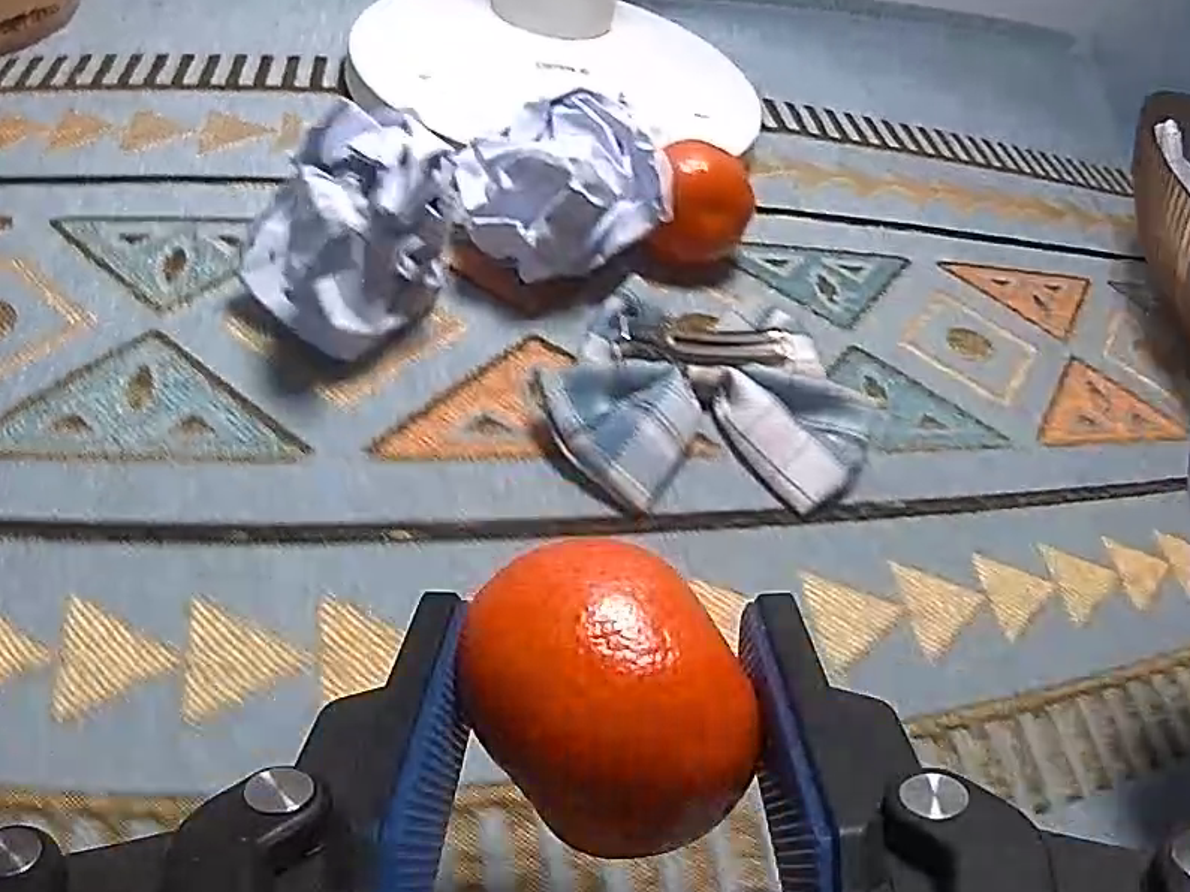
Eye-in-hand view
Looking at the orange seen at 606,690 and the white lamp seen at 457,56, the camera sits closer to the orange.
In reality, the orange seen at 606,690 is 2.9 cm wide.
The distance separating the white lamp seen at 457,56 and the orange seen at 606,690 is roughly 27.6 cm.
